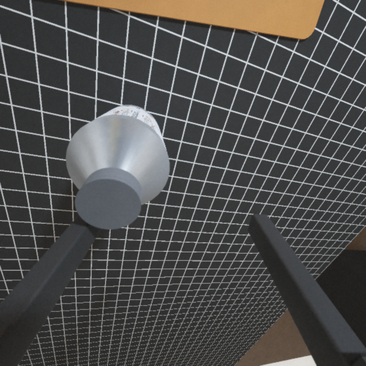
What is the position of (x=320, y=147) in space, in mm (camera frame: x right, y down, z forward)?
(221, -57, 272)

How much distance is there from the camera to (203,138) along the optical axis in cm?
22.8

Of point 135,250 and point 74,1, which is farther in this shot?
point 135,250

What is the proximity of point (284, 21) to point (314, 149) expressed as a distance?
0.599 ft

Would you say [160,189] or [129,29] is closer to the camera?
[160,189]

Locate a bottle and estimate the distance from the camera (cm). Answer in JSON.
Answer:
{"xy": [122, 151], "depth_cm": 9.5}

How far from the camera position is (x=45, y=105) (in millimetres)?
178

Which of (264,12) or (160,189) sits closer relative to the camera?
(160,189)

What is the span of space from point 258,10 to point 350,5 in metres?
0.112

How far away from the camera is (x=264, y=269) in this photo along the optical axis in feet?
1.369

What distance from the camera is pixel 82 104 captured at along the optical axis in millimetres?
184

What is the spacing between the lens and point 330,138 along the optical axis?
0.874 ft

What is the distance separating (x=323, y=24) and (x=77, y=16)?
0.258m

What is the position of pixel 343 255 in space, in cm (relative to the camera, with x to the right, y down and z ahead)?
(154.7, 69.6, 162.1)

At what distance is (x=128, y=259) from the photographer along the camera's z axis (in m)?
0.311

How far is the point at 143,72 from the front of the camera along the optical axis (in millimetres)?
181

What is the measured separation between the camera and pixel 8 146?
7.47 inches

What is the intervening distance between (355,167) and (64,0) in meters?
0.466
